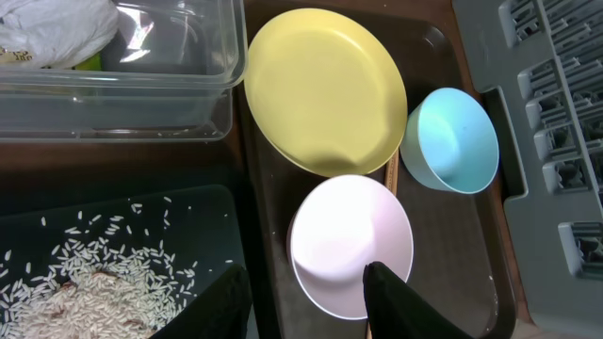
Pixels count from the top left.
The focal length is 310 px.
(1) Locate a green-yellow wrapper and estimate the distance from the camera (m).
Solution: column 87, row 62, 0.241 m
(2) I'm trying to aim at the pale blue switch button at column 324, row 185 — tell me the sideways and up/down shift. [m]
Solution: not found
